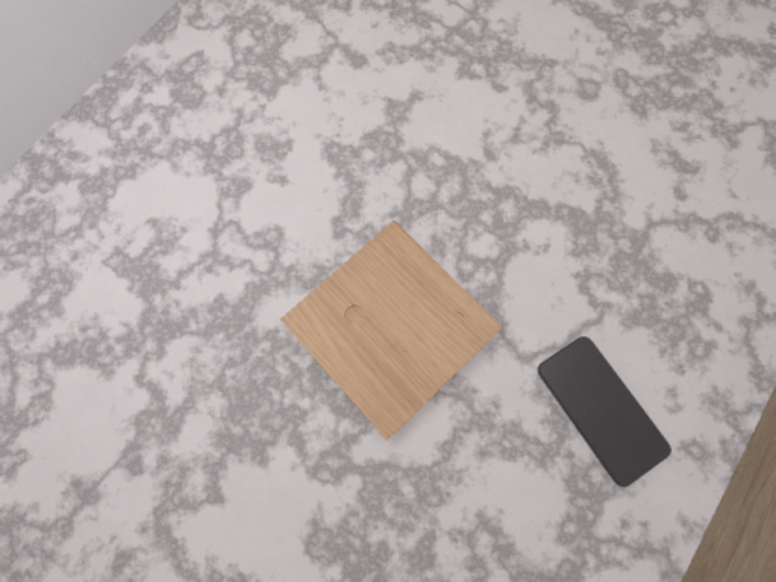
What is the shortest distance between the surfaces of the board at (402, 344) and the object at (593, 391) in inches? 2in
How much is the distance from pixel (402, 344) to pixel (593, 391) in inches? 9in
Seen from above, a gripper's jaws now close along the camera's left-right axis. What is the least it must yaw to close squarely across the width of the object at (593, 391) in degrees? 30 deg
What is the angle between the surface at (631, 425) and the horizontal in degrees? 0 deg
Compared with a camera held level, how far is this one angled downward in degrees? 76 deg
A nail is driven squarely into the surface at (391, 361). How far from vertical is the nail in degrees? 1 deg
